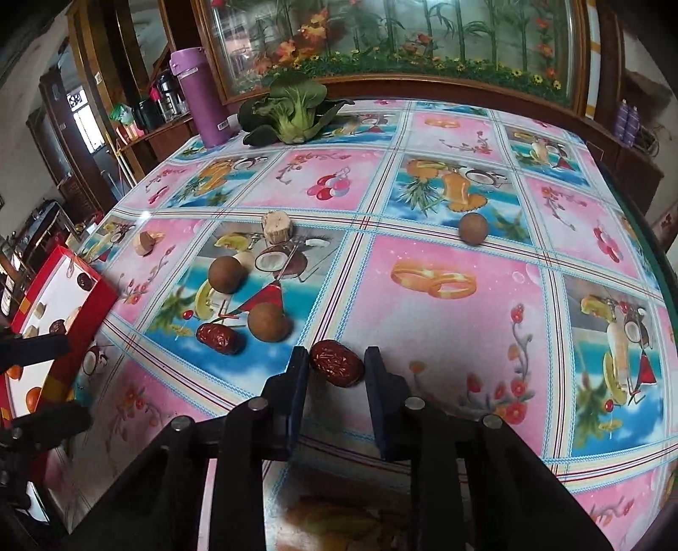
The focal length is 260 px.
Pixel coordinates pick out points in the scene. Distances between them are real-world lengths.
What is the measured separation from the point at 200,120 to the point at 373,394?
517mm

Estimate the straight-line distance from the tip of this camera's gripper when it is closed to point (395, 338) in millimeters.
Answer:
32

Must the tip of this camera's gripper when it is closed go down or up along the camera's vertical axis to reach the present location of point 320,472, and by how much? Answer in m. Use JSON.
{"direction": "down", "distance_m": 0.048}

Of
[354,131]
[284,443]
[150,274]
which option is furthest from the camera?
[354,131]

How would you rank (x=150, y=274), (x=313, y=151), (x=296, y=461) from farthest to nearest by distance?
(x=313, y=151) → (x=150, y=274) → (x=296, y=461)

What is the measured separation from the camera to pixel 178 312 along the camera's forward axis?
16.6 cm

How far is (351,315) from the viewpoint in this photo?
14.6 centimetres

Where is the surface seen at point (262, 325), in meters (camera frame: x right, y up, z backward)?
(-0.038, -0.020, -0.129)

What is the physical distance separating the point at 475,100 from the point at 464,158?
0.916 metres

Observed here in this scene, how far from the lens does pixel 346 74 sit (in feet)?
2.922

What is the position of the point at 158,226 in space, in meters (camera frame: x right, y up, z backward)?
(-0.210, 0.071, -0.251)

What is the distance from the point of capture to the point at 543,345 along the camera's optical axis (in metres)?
0.113

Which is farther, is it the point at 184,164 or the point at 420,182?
the point at 184,164

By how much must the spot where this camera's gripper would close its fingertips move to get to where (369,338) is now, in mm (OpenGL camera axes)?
(16, 9, -6)

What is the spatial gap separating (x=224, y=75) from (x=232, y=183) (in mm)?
1301

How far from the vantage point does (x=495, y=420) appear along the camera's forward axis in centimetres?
6.4

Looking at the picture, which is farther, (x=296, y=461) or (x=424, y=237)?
(x=424, y=237)

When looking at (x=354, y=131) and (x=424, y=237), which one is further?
(x=354, y=131)

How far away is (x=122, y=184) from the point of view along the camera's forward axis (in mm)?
1551

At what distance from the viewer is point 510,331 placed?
0.123 m

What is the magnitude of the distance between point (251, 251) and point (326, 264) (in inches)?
2.49

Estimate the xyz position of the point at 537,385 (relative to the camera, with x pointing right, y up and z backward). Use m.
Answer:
(0.107, -0.053, -0.100)

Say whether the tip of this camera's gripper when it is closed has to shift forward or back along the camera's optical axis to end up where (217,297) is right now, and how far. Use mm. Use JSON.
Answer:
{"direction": "forward", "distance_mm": 40}

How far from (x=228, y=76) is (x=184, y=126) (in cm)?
36.3

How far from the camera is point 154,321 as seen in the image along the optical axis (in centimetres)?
16.4

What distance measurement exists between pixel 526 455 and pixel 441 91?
1.187m

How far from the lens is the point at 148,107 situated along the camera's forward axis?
100.1 cm
